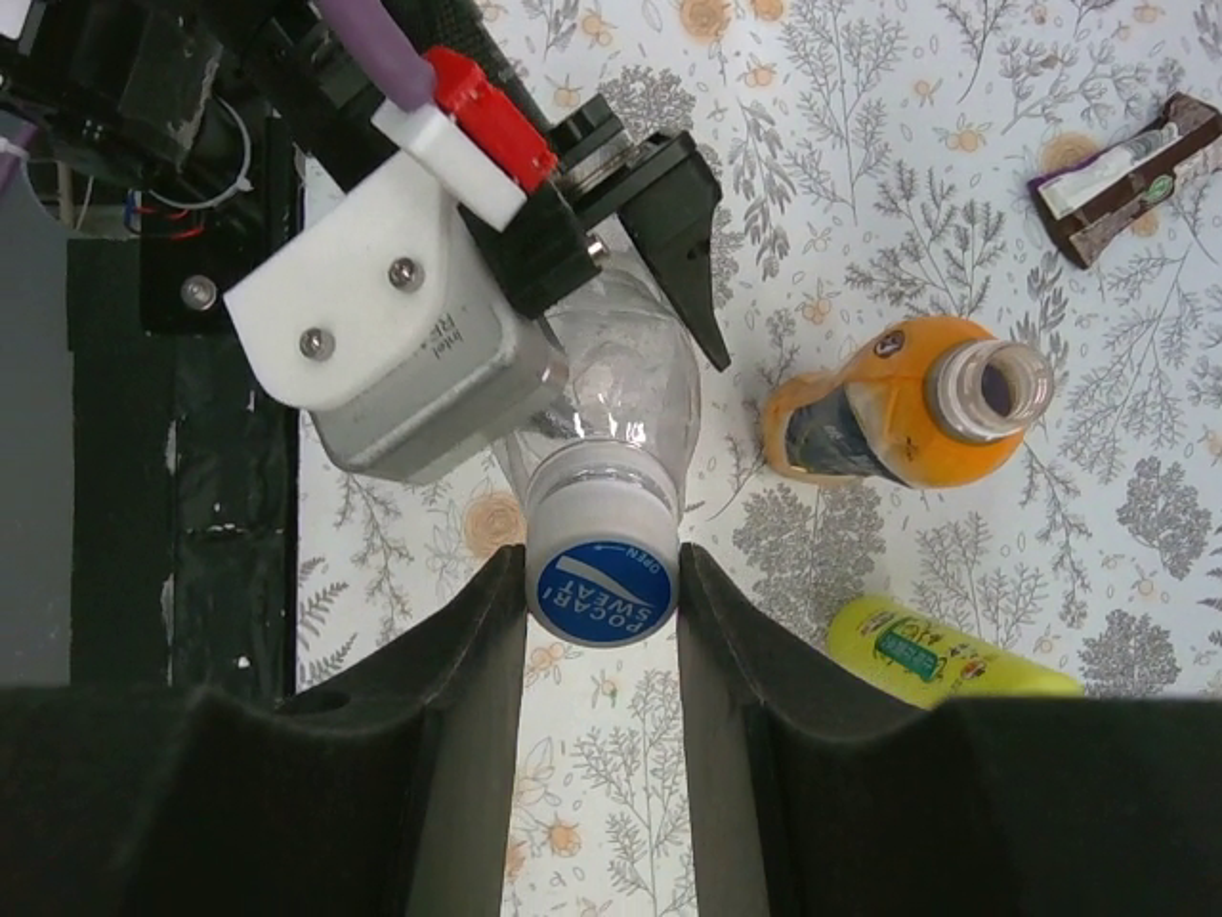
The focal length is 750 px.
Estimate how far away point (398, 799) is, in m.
0.06
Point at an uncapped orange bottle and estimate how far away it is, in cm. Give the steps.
Position in the image: (898, 409)
Endpoints: (906, 321), (906, 484)
Size in pixels = 484 - 321 = 163 px
True size ≈ 6.1 cm
Distance from the camera = focal length × true size / size in pixels = 750 × 6.1 / 163 = 28.1 cm
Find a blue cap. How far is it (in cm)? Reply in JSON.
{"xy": [602, 591], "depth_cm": 13.4}
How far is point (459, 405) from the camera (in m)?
0.13
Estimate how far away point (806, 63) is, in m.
0.45
